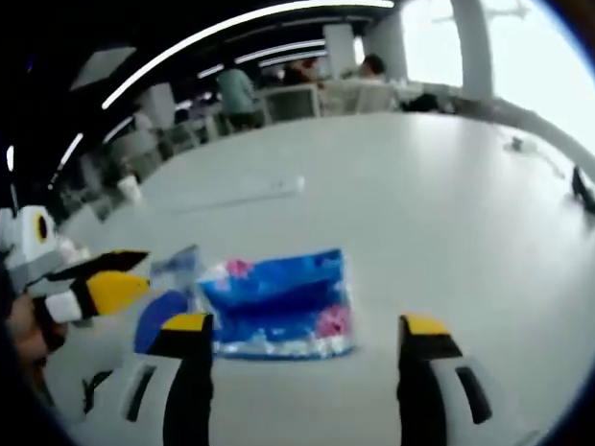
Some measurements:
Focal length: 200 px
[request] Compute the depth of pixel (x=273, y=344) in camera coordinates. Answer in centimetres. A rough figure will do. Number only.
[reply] 14
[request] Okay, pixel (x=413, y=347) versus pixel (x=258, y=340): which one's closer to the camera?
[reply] pixel (x=413, y=347)
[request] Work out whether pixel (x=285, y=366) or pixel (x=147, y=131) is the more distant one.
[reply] pixel (x=147, y=131)
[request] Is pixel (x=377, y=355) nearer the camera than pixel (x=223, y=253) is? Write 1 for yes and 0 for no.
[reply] 1
